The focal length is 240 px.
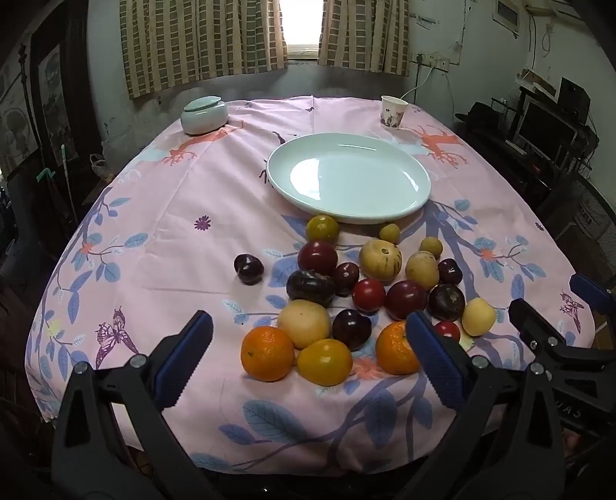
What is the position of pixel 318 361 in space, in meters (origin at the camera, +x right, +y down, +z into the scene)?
(0.008, 0.087, 0.160)

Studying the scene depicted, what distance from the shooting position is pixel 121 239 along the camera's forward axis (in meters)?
0.280

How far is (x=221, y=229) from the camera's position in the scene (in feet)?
0.976

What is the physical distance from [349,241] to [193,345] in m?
0.224

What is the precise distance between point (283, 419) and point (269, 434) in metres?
0.018

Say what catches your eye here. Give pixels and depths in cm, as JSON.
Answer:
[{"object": "pale lidded jar", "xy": [204, 114], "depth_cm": 51.0}, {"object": "yellow tomato", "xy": [324, 367], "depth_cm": 15.7}, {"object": "pink floral tablecloth", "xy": [173, 239], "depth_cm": 28.4}, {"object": "paper cup", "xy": [393, 112], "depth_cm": 50.8}, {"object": "empty white plate", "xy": [349, 177], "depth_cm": 37.0}]

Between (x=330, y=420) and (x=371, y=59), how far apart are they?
123.3cm

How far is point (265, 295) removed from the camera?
0.232 m

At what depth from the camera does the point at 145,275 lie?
0.792ft

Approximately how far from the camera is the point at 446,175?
392 millimetres

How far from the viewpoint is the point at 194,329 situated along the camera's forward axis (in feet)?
0.284

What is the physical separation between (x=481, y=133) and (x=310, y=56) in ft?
3.296

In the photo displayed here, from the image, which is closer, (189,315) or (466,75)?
(189,315)

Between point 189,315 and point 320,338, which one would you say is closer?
point 320,338

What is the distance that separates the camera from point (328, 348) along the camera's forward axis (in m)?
0.166

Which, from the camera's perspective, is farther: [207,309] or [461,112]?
[461,112]

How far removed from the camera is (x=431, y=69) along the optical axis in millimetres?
943

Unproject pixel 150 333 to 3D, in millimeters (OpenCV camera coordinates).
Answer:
(-160, 90, 189)
